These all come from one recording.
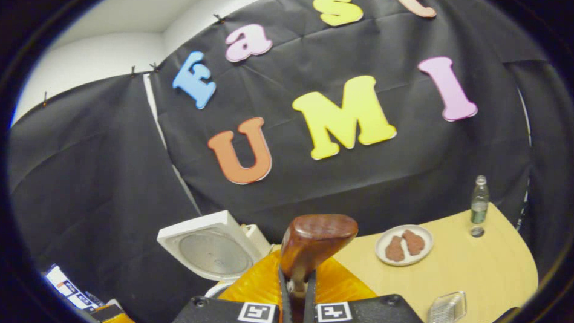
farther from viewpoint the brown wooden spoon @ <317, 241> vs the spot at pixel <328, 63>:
The spot at pixel <328, 63>.
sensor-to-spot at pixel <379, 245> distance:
56.3 centimeters.
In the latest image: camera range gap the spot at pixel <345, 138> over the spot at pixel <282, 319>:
69.7 centimeters.
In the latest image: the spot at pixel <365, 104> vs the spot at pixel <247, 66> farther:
The spot at pixel <247, 66>.
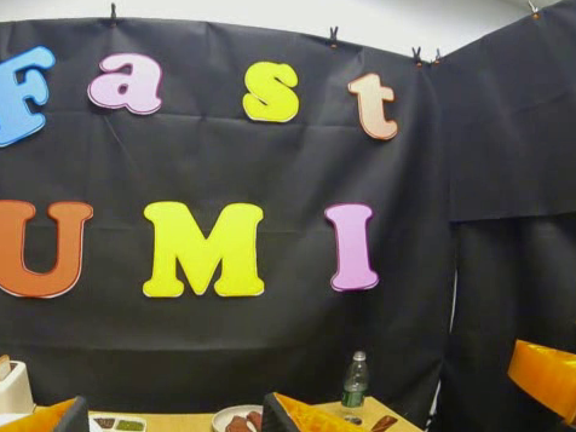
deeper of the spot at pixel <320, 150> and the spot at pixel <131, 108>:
The spot at pixel <320, 150>.
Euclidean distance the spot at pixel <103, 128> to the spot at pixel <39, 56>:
36.2 centimeters.
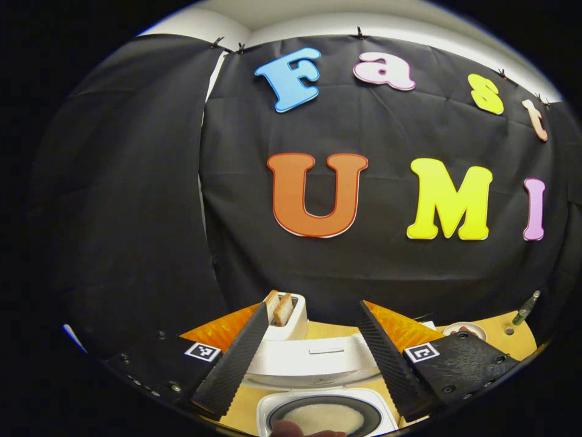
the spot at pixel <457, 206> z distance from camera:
45.0 centimeters.
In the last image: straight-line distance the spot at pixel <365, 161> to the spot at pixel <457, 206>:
35.2 centimeters.
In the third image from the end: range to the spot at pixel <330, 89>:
73.8 centimeters.
